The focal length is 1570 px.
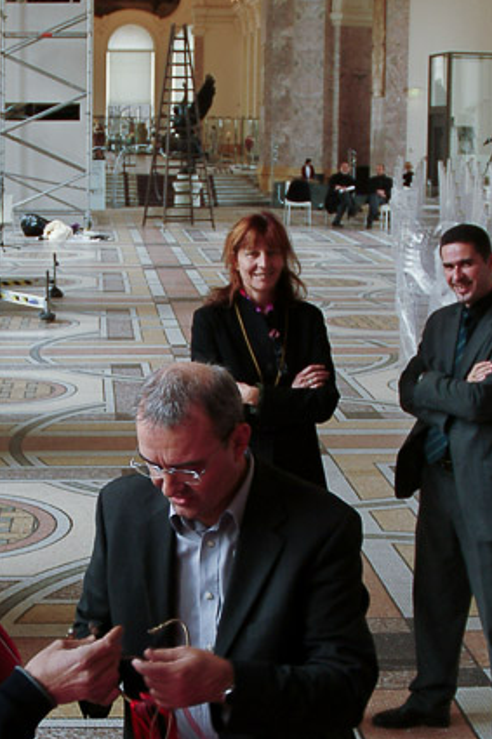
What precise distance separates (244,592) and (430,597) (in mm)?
2588

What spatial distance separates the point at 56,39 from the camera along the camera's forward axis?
27.3 m

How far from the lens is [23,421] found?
10463 millimetres

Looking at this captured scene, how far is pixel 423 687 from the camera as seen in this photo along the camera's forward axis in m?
5.24

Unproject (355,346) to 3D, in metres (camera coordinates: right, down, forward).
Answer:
(0.99, -0.20, 14.34)

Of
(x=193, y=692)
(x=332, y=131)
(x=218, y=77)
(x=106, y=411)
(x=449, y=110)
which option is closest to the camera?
(x=193, y=692)

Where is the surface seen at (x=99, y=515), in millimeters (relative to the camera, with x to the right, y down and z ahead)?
(-263, 263, 2806)

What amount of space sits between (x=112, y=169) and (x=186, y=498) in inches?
1499

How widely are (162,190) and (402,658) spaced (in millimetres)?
30984

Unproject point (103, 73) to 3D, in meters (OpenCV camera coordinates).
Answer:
(-5.76, -11.86, 64.28)

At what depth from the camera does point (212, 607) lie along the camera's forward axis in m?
2.71

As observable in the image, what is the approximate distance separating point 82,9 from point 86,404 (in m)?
17.3

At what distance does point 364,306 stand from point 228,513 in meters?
14.8

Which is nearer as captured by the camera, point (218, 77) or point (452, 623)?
point (452, 623)

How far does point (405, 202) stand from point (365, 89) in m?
25.0

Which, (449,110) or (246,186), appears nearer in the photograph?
(449,110)

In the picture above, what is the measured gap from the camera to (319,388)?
5.07 m

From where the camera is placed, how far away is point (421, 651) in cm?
524

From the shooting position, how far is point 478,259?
15.9ft

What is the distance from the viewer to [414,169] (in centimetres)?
2744

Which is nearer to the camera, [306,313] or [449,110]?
[306,313]

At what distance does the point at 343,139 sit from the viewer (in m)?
37.8

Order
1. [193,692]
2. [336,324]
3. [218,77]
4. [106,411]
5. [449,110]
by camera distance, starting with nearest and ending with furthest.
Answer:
[193,692]
[106,411]
[336,324]
[449,110]
[218,77]
